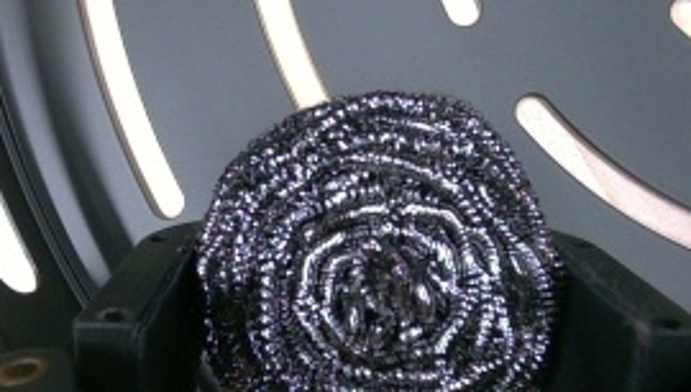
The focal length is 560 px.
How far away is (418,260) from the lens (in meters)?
0.071

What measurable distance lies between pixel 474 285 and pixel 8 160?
11.4 centimetres

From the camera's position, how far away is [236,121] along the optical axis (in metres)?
0.131

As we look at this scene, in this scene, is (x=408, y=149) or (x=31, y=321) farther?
(x=31, y=321)

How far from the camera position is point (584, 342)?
0.076 metres

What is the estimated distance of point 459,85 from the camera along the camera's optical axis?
0.433ft

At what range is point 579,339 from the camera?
77 mm

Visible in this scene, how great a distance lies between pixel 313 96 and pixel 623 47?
0.072 m

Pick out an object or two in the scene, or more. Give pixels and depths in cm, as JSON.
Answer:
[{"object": "round steel-wool scourer", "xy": [377, 280], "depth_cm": 7.0}]

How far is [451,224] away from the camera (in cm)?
7.1

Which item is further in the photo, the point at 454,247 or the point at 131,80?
the point at 131,80

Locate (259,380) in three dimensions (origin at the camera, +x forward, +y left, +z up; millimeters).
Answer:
(72, 11, -24)

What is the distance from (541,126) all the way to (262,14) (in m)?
0.070

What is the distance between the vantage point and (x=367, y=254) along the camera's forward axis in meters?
0.070

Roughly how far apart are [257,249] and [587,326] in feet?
0.148

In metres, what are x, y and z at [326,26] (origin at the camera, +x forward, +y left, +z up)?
(0.132, 0.005, 0.039)

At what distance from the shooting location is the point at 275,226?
72 mm
